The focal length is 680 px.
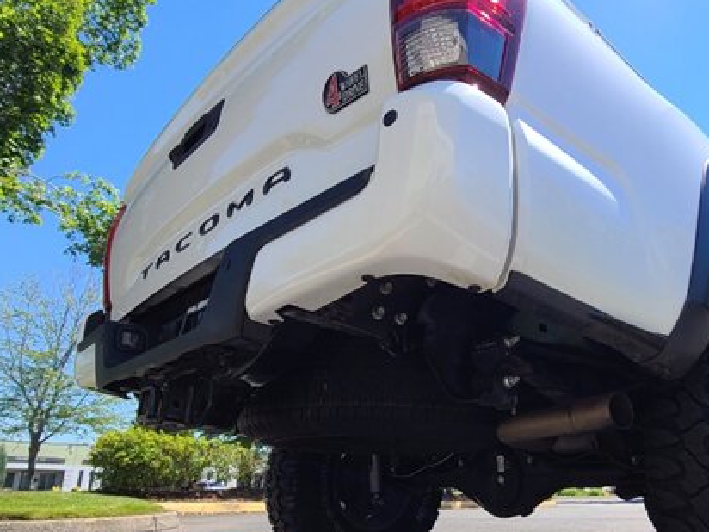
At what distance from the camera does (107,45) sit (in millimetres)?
12140

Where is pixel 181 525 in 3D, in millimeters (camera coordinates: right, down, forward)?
(-2304, 3571, 9604)

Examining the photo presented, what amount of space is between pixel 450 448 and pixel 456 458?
2.30ft

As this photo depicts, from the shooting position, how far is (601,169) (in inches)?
71.3

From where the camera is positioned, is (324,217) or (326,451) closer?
(324,217)

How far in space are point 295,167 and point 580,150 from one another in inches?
30.8

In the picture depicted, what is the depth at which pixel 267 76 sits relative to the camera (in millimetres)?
2333

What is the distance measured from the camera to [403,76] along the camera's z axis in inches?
66.1

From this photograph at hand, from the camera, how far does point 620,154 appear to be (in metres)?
1.90

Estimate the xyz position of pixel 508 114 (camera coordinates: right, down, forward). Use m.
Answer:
(0.37, -0.35, 1.60)

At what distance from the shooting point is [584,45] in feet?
6.52

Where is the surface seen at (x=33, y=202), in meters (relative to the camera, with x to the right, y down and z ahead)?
(-4.59, -0.88, 11.04)

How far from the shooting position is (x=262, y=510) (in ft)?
44.4

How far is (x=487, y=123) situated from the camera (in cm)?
152

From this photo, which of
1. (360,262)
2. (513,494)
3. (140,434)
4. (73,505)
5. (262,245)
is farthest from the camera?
(140,434)

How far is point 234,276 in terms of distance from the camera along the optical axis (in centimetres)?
191

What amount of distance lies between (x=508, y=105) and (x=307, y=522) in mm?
2739

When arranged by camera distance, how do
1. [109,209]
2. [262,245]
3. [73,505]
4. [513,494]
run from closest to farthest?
1. [262,245]
2. [513,494]
3. [73,505]
4. [109,209]

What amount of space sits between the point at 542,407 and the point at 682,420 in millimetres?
438

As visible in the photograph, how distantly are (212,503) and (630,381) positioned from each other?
44.0 ft

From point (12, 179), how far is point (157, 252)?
8.51 meters

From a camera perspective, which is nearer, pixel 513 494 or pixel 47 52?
pixel 513 494

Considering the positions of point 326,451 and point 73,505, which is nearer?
point 326,451
